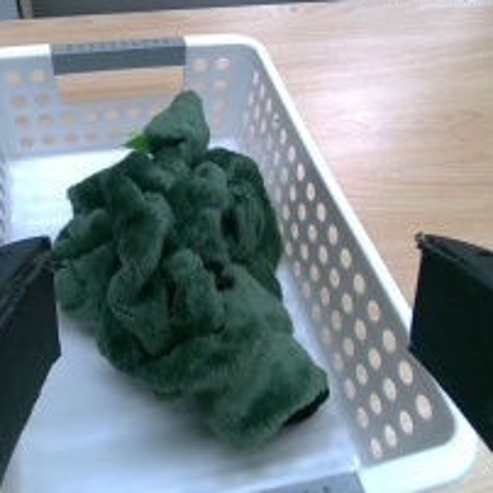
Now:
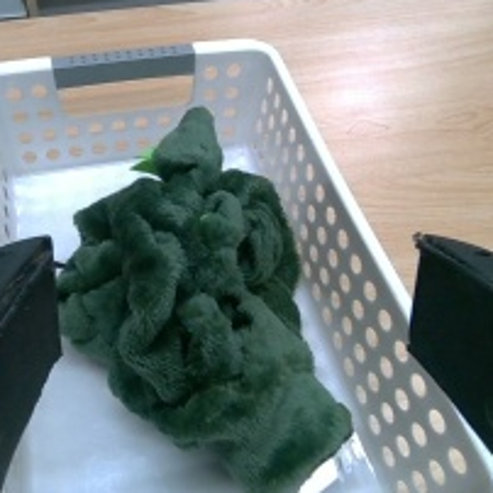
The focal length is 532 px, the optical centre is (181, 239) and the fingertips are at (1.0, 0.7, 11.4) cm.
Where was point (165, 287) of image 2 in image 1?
[153, 238]
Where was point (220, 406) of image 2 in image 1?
[203, 355]
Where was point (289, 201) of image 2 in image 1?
[272, 184]
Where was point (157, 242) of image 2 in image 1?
[146, 200]
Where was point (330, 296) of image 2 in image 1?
[310, 270]
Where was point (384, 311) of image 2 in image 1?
[358, 275]
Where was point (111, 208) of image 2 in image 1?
[103, 178]
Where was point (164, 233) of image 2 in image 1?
[153, 193]
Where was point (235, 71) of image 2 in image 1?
[223, 64]
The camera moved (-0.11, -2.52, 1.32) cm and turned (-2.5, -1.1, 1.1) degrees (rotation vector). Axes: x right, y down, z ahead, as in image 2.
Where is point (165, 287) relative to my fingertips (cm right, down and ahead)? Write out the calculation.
In image 1: (153, 238)
Lens distortion: small
With the camera's turn undone = (153, 238) rotated by (2.5, 1.1, -1.1) degrees = (163, 215)
Parallax in y = 215 - 287 = -72 px
Pixels from centre = 215 - 239 = -24 px
Depth = (focal length * move down - pixels from centre * move ahead) / parallax = (532 * (-2.52) - (-24) * 1.32) / (-72) = (-1340.64 - (-31.68)) / (-72) = -1308.96 / (-72) = 18.2 cm
Right of the camera = (x - centre x) * depth / focal length = (165 - 181) * 18.2 / 532 = -0.5 cm
Down from the camera = (y - centre y) * depth / focal length = (287 - 239) * 18.2 / 532 = 1.6 cm
From the fingertips = (right, down, depth) - fingertips = (-0.5, 1.6, 18.2) - (1.0, 0.7, 11.4) = (-1.5, 0.9, 6.8) cm
Would the fingertips close on that exact spot? no
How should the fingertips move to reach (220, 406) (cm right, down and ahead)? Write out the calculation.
In image 1: (203, 355)
Lens distortion: small
With the camera's turn undone = (203, 355) rotated by (2.5, 1.1, -1.1) degrees = (215, 330)
Parallax in y = 330 - 406 = -76 px
Pixels from centre = 330 - 239 = 91 px
Depth = (focal length * move down - pixels from centre * move ahead) / parallax = (532 * (-2.52) - 91 * 1.32) / (-76) = (-1340.64 - 120.12) / (-76) = -1460.76 / (-76) = 19.2 cm
Right of the camera = (x - centre x) * depth / focal length = (220 - 181) * 19.2 / 532 = 1.4 cm
Down from the camera = (y - centre y) * depth / focal length = (406 - 239) * 19.2 / 532 = 6.0 cm
From the fingertips = (right, down, depth) - fingertips = (1.4, 6.0, 19.2) - (1.0, 0.7, 11.4) = (0.4, 5.3, 7.8) cm
Would the fingertips close on that exact spot? no
